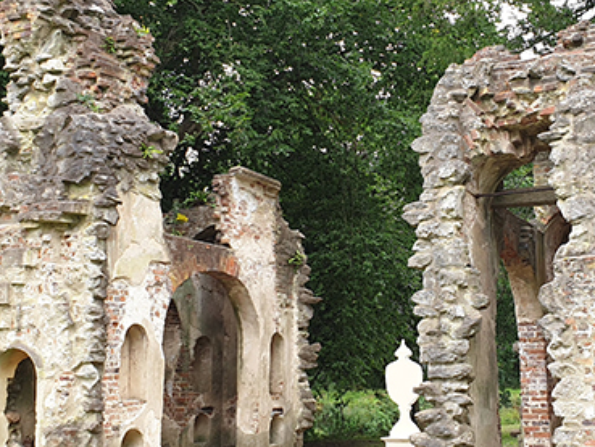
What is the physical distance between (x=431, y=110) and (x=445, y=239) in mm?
1579

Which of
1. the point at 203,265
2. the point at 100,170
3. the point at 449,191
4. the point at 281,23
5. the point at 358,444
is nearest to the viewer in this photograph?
the point at 449,191

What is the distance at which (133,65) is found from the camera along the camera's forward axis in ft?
41.7

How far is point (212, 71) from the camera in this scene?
16.5 m

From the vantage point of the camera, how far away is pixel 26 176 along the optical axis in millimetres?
11679

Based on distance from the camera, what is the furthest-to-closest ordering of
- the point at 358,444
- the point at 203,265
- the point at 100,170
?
the point at 358,444 > the point at 203,265 > the point at 100,170

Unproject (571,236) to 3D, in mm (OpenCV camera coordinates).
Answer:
(2936, 136, 8797)

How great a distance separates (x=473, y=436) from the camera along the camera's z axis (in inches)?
347

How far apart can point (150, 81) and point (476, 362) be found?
9309mm

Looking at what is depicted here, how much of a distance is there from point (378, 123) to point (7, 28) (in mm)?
7067

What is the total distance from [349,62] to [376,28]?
1428 millimetres

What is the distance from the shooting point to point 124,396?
1179cm

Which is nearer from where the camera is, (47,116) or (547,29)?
(47,116)

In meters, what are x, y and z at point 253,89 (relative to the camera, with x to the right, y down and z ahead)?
(-0.87, -2.70, 17.08)

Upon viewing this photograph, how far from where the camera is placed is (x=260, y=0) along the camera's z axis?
17300mm

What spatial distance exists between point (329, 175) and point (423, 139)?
842 cm

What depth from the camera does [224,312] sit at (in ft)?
53.4

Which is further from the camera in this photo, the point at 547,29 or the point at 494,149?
the point at 547,29

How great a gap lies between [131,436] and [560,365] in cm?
608

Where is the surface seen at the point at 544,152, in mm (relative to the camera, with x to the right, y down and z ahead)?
(3922, -1130, 13121)

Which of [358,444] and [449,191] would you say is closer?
[449,191]

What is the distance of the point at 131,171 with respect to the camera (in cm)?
1188

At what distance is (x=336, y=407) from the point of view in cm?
2170
